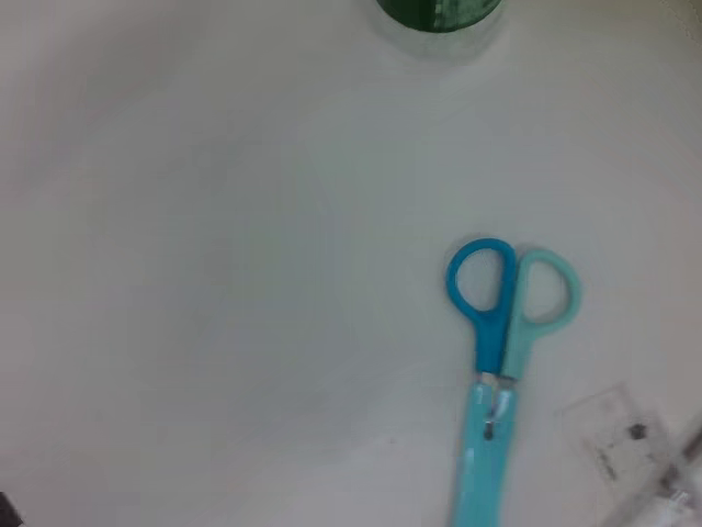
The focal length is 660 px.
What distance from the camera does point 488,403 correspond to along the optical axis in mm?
254

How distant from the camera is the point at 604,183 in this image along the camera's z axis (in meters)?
0.275

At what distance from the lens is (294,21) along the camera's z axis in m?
0.308

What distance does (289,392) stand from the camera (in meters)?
0.266

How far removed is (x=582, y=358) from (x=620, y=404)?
0.021 metres

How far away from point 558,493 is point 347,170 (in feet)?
0.502

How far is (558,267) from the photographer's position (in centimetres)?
26.5

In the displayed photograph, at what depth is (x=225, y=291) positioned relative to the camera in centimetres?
27.9

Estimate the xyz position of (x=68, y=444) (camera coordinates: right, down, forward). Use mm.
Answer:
(-117, 72, 271)

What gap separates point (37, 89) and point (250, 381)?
17.1cm

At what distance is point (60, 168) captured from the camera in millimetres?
300

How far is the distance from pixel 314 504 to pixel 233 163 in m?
0.146

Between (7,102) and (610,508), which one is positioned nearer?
(610,508)

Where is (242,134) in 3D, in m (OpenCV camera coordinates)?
(-0.051, -0.058, 0.295)

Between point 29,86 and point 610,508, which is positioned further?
point 29,86

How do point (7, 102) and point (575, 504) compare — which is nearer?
point (575, 504)

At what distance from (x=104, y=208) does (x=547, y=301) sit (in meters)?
0.193

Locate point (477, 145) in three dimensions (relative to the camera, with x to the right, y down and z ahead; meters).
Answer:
(0.051, -0.051, 0.284)

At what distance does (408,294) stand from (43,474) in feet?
0.538

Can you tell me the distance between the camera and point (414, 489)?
0.253m

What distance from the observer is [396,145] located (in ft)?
0.942
